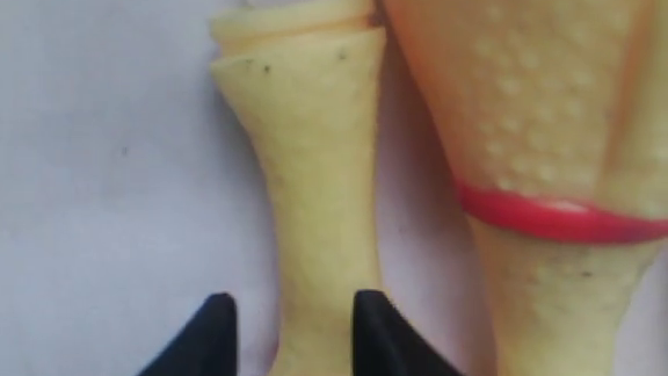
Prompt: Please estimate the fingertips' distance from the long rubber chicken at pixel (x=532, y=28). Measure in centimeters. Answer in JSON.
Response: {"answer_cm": 7.4}

